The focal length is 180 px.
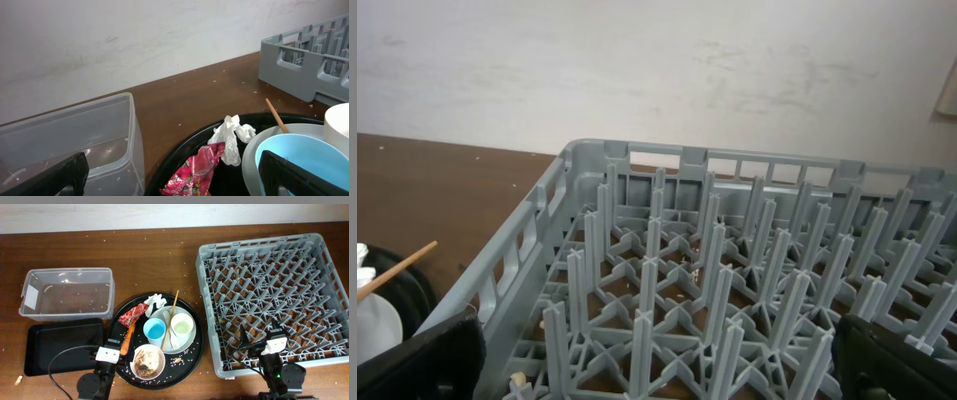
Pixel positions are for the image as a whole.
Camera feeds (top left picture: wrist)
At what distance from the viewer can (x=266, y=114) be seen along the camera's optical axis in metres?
0.334

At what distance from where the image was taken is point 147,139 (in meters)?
0.380

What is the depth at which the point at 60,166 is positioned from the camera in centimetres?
7.5

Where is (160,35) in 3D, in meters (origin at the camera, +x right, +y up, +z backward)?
(-0.046, 0.206, -0.572)

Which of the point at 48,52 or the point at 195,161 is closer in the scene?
the point at 195,161

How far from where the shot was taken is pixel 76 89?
1.963 ft

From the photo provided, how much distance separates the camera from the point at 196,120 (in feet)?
1.317

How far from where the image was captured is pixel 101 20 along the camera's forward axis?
52.0cm

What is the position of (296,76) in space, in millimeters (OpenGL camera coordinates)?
(263, 48, -378)

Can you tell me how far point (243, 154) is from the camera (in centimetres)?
29.1

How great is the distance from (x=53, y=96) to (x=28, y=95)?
0.248 ft

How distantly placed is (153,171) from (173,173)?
42mm

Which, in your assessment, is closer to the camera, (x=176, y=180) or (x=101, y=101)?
(x=176, y=180)

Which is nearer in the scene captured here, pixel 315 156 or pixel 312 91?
pixel 315 156

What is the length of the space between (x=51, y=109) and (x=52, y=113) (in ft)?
1.067

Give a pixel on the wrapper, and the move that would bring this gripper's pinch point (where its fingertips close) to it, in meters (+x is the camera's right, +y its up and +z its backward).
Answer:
(196, 171), offset (0.036, -0.081, -0.180)

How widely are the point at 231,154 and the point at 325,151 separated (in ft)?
0.393

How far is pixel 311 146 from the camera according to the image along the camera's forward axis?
0.604ft
